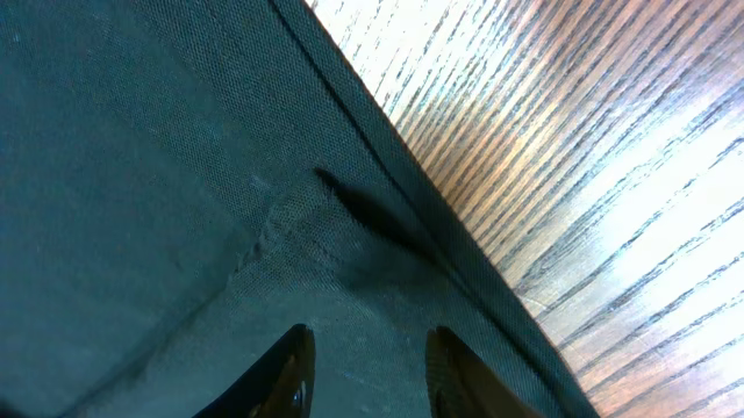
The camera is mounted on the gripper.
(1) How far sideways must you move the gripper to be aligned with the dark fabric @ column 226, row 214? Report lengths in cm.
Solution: Roughly 5.1 cm to the left.
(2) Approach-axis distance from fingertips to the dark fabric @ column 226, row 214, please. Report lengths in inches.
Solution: 2.0 in in the pointing direction.
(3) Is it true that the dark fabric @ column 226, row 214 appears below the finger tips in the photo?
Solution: No.
